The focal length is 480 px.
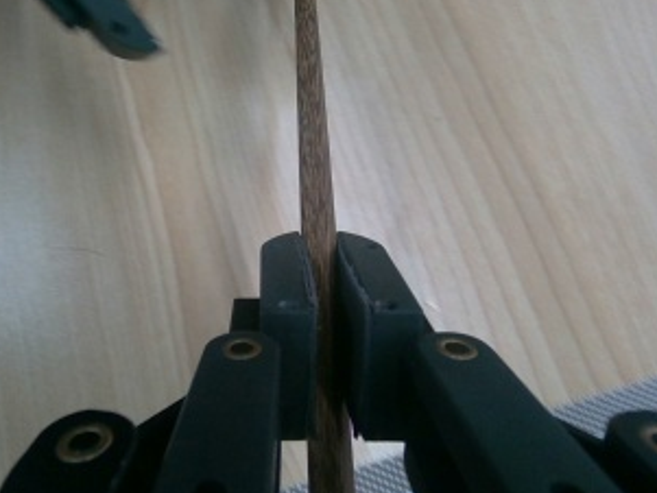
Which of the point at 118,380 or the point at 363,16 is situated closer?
the point at 118,380

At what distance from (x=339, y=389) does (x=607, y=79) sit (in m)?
0.203

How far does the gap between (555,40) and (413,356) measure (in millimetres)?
202

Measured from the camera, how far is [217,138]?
181 millimetres

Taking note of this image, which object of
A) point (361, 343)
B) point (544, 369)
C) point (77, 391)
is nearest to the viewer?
point (361, 343)

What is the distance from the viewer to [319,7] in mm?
206

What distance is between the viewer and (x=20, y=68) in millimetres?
175

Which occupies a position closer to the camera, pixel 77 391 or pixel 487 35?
pixel 77 391

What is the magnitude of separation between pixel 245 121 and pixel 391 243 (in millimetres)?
74

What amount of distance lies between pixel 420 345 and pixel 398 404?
0.012 metres

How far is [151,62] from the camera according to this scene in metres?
0.186

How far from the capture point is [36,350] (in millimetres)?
147

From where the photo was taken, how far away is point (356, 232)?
0.179 m

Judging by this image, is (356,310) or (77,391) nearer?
(356,310)

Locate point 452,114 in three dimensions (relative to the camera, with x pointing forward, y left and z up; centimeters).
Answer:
(20.1, -5.0, 5.4)

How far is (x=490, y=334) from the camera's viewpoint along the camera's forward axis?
176 millimetres

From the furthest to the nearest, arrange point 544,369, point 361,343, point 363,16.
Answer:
point 363,16 > point 544,369 > point 361,343

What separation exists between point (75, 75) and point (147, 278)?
0.090 meters

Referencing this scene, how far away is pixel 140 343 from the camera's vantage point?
154 millimetres

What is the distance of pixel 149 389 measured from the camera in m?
0.151

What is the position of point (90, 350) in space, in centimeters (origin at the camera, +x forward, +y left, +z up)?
(15.1, 8.0, -3.5)

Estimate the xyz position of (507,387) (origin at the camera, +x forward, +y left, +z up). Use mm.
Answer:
(64, -23, -18)

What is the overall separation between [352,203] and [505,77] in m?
0.091
